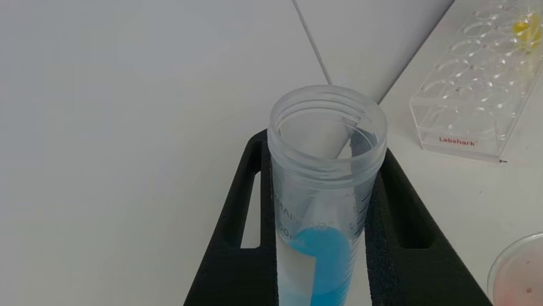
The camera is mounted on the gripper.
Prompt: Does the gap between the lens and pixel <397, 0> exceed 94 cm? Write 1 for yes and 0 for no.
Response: 0

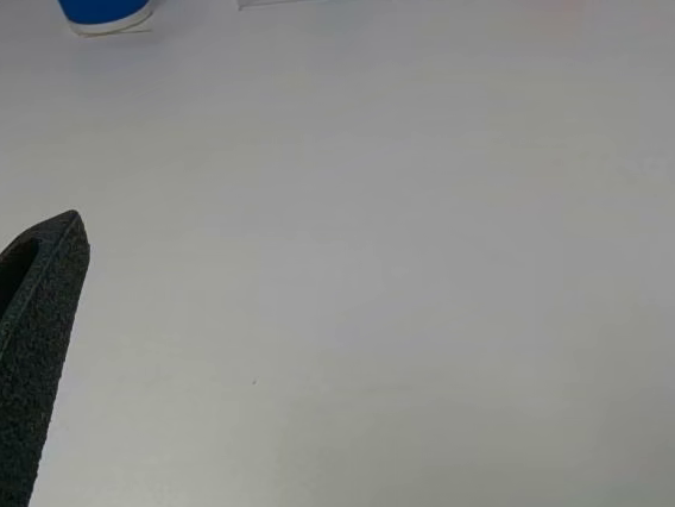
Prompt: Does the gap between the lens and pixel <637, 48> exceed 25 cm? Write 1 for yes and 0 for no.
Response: 1

